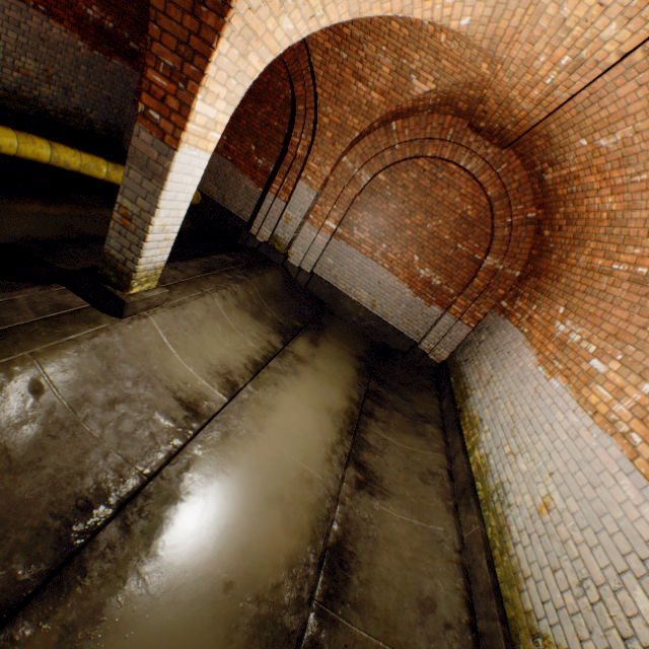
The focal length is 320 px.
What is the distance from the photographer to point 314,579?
9.25ft

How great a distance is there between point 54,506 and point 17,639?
26.1 inches

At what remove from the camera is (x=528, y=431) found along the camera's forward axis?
12.5 ft

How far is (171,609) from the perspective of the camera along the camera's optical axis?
221cm

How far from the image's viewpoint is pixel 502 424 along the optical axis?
434 cm

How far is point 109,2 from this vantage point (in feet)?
19.9

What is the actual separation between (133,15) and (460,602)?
10.7 metres

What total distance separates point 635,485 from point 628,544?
17.0 inches

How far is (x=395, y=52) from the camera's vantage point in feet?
15.9

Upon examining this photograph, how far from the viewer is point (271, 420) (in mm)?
4129

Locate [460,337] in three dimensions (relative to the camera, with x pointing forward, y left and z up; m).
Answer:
(7.37, -3.10, -0.29)

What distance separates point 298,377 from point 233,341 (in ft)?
3.90

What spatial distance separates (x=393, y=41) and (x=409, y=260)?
400cm

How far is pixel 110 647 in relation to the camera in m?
1.93

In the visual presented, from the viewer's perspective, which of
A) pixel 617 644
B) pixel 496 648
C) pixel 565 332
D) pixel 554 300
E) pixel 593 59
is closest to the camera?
pixel 617 644

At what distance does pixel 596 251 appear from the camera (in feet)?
13.7

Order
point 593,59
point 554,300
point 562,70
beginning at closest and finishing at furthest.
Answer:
point 593,59 < point 562,70 < point 554,300

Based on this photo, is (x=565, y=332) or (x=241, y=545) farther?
(x=565, y=332)

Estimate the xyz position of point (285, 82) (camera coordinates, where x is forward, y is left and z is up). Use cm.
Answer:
(739, 89, 551)

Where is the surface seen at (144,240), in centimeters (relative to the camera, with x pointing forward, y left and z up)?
(321, 178, 83)

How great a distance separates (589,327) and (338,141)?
17.5ft

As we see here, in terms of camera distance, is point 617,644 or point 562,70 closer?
point 617,644

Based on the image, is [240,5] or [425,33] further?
[425,33]
